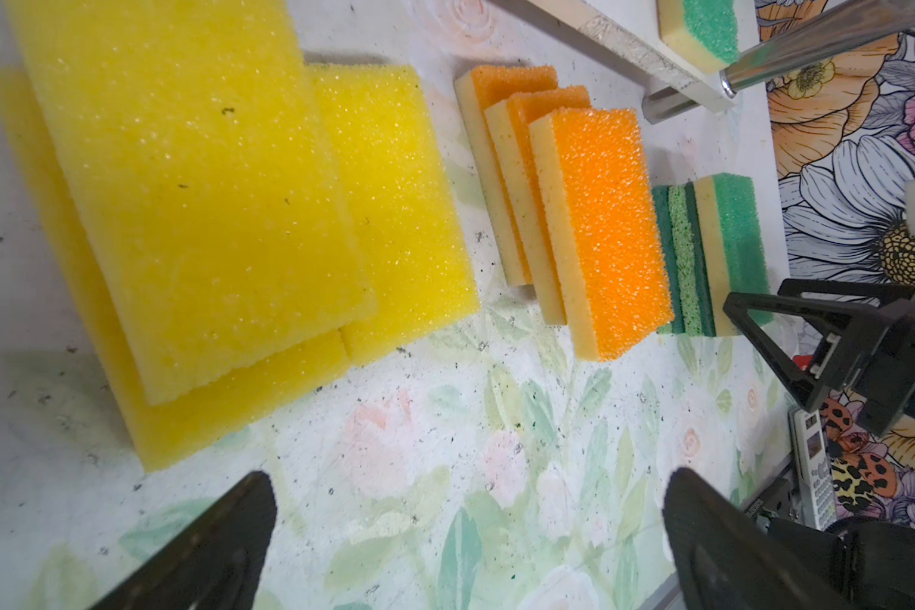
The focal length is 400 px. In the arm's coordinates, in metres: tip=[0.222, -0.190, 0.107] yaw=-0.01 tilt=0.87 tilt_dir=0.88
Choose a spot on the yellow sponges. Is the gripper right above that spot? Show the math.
Yellow sponges: pixel (193, 182)
Spot straight below the gripper: (329, 429)
Offset right in the picture ≈ -0.058 m
Offset up in the picture ≈ 0.075 m
Picture right, in the arm's axes = (cos(yaw), sin(yaw)) = (cos(-0.01), sin(-0.01)) = (1.000, -0.010)
Picture up, in the arm's axes = (-sin(yaw), cos(yaw)) = (0.010, 1.000)
Move = offset right · picture right + offset up · picture up = -0.058 · (1.000, -0.010) + 0.075 · (0.010, 1.000) = (-0.057, 0.076) m
Goal = tip + move = (0.222, -0.190) + (-0.057, 0.076) = (0.165, -0.114) m
Length of the move = √((-0.057)² + 0.076²) = 0.095 m
Lined up (within 0.02 m)? 0.095 ≥ 0.02, so no
